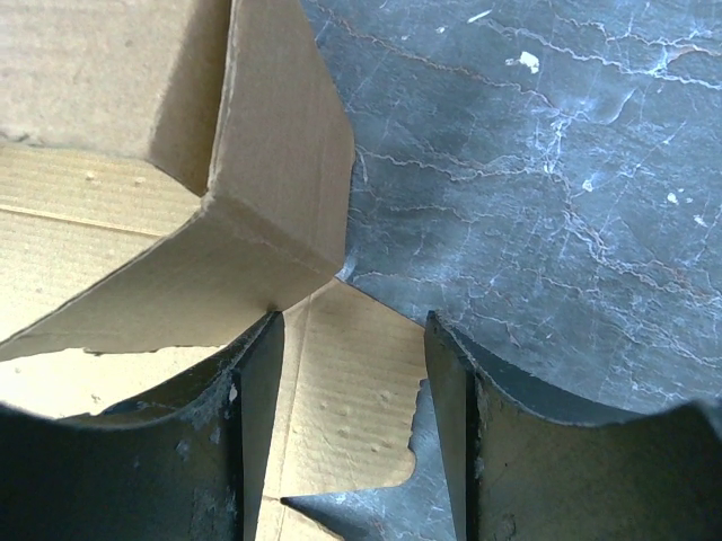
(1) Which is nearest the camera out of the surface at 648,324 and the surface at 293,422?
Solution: The surface at 648,324.
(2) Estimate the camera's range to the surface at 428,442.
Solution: 157 mm.
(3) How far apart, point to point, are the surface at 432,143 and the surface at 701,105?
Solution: 84 mm.
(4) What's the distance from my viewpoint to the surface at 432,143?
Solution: 153 mm.
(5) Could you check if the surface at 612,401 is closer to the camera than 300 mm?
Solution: Yes.
